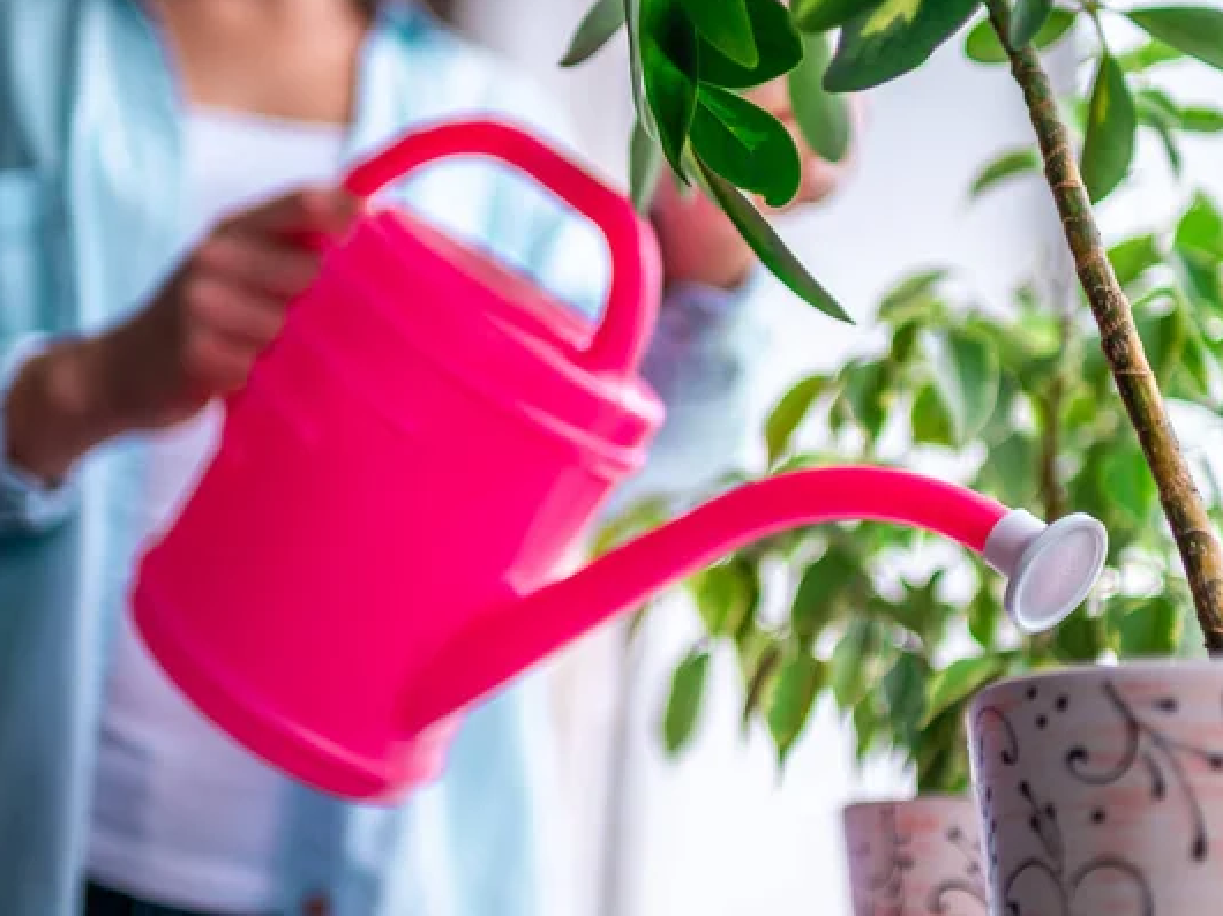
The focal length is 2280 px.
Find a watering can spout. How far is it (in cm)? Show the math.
Pixel: (741, 522)
Edges: (430, 667), (1094, 522)
Apparent size = √((1094 - 430)² + (667 - 522)²) = 680 px
Physical size ≈ 22.1 cm
Depth = focal length · physical size / apparent size = 2280 · 22.1 / 680 = 74.1 cm
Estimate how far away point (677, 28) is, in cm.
66.8
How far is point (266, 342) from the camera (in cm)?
98.1
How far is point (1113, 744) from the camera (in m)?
0.623
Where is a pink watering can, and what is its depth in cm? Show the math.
Pixel: (467, 494)
Edges: (141, 564), (1097, 522)
Apparent size = √((1097 - 141)² + (564 - 522)²) = 957 px
Physical size ≈ 37.6 cm
Depth = focal length · physical size / apparent size = 2280 · 37.6 / 957 = 89.6 cm
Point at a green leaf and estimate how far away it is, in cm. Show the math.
Pixel: (771, 248)
Edges: (700, 167), (845, 321)
Apparent size = √((845 - 700)² + (321 - 167)²) = 212 px
Physical size ≈ 6.3 cm
Depth = focal length · physical size / apparent size = 2280 · 6.3 / 212 = 67.8 cm
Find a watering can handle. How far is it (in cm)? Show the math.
Pixel: (573, 190)
Edges: (425, 128), (656, 303)
Apparent size = √((656 - 425)² + (303 - 128)²) = 290 px
Physical size ≈ 11.3 cm
Depth = focal length · physical size / apparent size = 2280 · 11.3 / 290 = 88.8 cm
